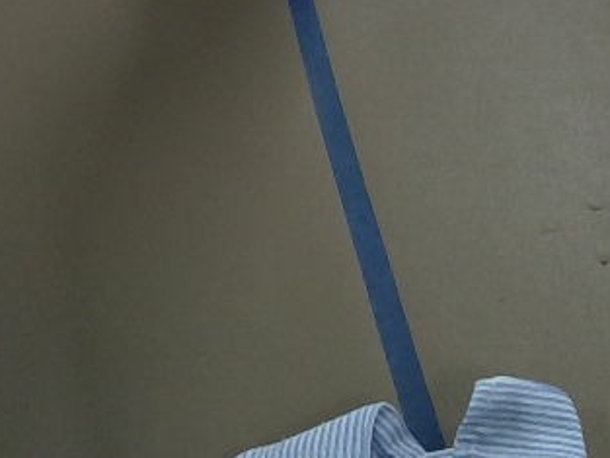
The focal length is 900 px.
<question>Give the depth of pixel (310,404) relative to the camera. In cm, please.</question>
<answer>28.7 centimeters</answer>
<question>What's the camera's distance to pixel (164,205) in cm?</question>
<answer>33.5 centimeters</answer>
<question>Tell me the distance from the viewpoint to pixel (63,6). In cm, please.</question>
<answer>39.3 centimeters</answer>
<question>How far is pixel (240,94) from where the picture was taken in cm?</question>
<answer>35.4 centimeters</answer>
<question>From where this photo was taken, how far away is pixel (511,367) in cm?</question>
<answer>28.0 centimeters</answer>
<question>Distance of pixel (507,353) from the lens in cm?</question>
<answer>28.2 centimeters</answer>
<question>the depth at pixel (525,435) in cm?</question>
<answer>26.3 centimeters</answer>
